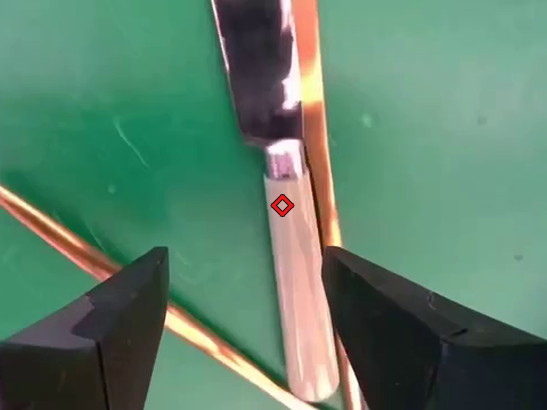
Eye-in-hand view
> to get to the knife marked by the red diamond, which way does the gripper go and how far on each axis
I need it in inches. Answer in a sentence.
Head 0.4 in right, 0.6 in up and 0.5 in forward.
